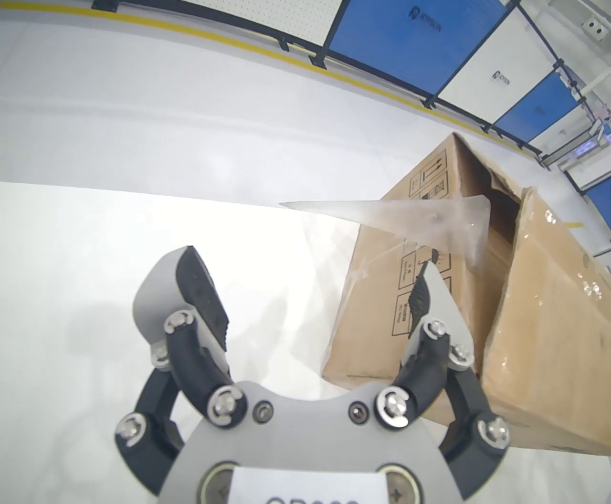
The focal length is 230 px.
At what distance from the camera does the surface at x=413, y=147 appear, in metres? Leave out the unit.

1.91

So which is further, the surface at x=411, y=26 or the surface at x=470, y=406?

surface at x=411, y=26

Is the surface at x=491, y=53 or the surface at x=370, y=129 the nearer one?

surface at x=370, y=129

The surface at x=342, y=81 vs the surface at x=274, y=86, which is nearer the lens?

surface at x=274, y=86

